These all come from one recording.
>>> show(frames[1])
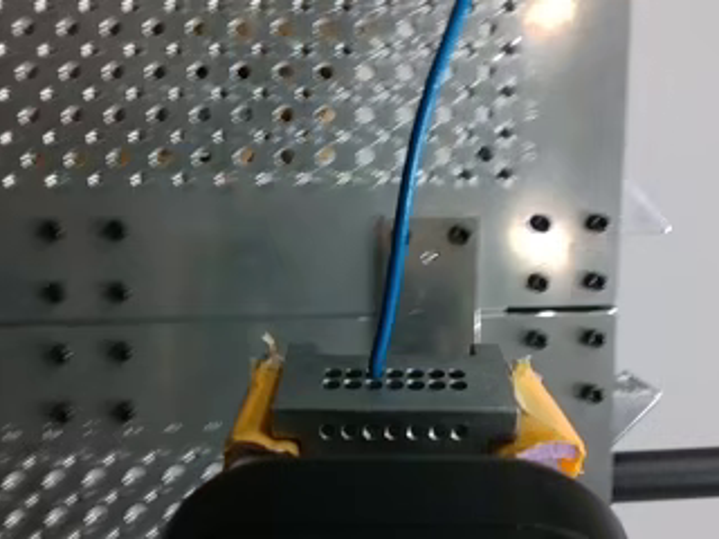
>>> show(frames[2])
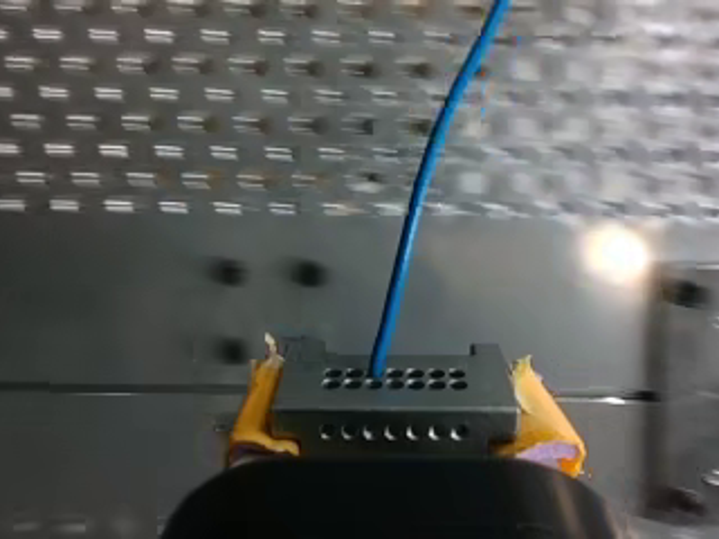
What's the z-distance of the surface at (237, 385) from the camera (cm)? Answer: 25.9
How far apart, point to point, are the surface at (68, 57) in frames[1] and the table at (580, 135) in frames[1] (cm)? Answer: 25.1
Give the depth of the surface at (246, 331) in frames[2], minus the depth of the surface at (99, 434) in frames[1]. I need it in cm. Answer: -9.1
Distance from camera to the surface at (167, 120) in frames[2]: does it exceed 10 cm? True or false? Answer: true
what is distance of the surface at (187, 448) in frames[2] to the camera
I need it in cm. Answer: 26.3
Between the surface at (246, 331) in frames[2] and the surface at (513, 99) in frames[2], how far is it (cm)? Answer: 13.1
